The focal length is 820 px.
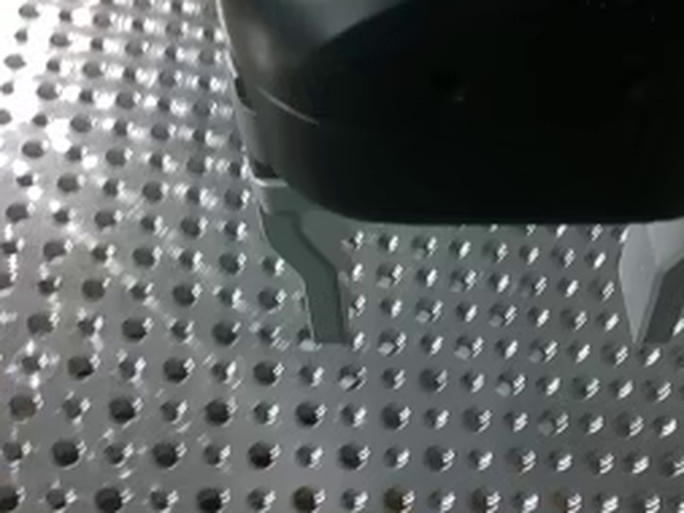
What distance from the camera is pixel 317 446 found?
0.262 metres

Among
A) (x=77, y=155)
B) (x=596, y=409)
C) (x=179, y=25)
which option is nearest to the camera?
(x=596, y=409)

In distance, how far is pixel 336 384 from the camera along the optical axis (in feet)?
0.901

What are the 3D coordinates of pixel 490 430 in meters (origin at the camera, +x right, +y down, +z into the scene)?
(0.050, 0.059, 0.273)

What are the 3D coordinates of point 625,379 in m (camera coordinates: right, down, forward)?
(0.104, 0.045, 0.291)

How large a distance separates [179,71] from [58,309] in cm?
11.6

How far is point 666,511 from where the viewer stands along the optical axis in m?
0.264

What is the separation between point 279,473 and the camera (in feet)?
0.839

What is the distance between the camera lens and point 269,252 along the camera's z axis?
30.1 cm

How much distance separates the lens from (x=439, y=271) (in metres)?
0.306

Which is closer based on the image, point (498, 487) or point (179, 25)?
point (498, 487)

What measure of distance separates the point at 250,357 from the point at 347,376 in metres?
0.033

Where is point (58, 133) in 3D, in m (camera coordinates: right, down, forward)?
(-0.103, -0.045, 0.317)

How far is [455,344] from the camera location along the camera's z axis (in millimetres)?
291

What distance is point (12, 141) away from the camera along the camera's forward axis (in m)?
0.312

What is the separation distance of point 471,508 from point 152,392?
10.8 cm

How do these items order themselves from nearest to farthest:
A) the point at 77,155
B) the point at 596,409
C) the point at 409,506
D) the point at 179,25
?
the point at 409,506, the point at 596,409, the point at 77,155, the point at 179,25

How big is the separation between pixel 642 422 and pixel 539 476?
4.7 centimetres

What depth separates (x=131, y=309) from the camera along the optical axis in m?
0.280

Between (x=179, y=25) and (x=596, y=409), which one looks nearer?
(x=596, y=409)

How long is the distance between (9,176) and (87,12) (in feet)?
0.290

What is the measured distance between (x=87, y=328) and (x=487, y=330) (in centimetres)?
13.6
